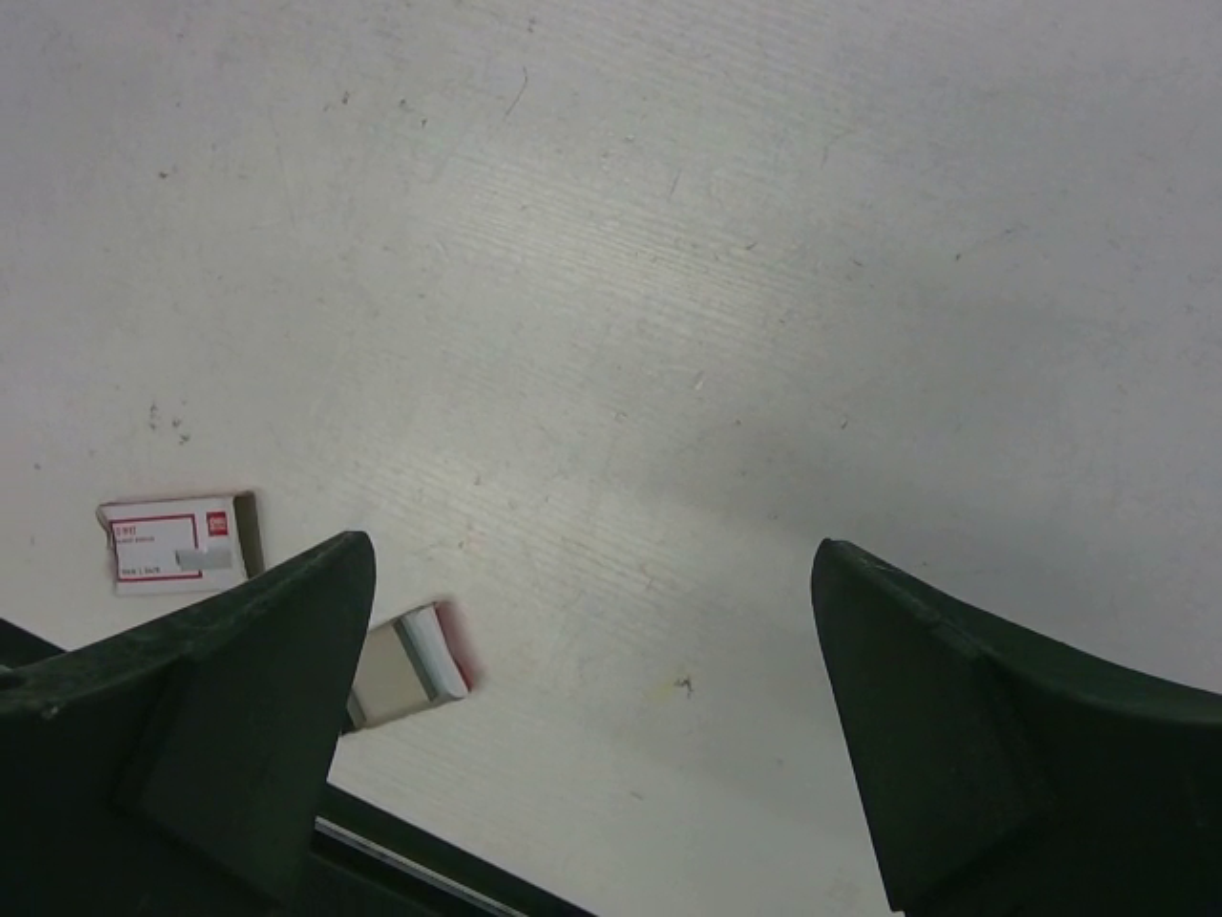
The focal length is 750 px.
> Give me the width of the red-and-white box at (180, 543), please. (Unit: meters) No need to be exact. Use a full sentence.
Measured across, the red-and-white box at (180, 543) comes to 0.04 meters.
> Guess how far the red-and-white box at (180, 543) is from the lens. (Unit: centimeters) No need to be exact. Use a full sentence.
The camera sees the red-and-white box at (180, 543) at a depth of 31 centimeters.
